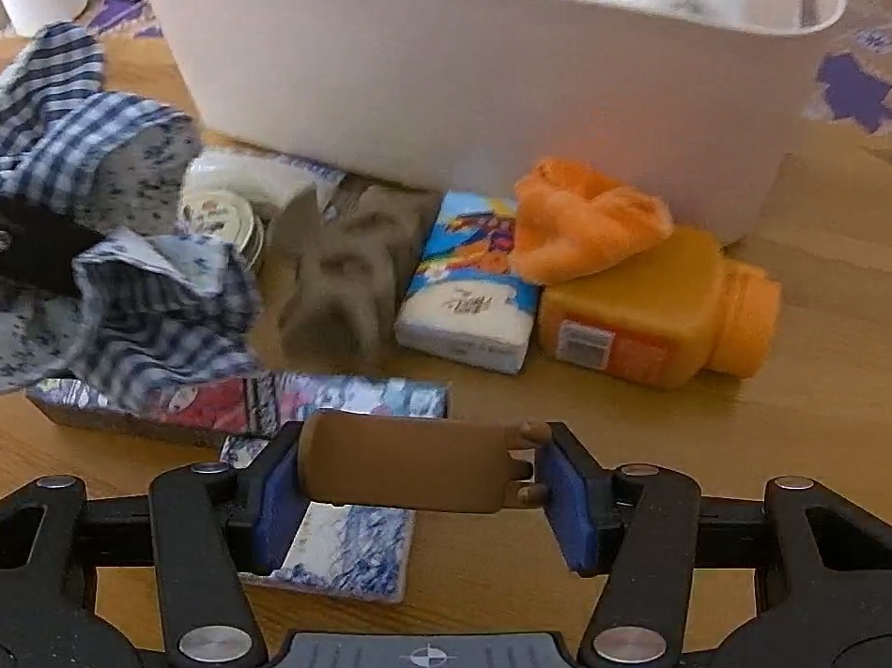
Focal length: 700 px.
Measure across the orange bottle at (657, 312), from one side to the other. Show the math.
Physical size ~ 5.5 cm
Edge pixels: (639, 382), (681, 227)
Apparent size = sqrt((681 - 639)**2 + (382 - 227)**2) = 161 px
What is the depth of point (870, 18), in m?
0.389
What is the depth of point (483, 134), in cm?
24.8
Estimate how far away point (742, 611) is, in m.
0.181
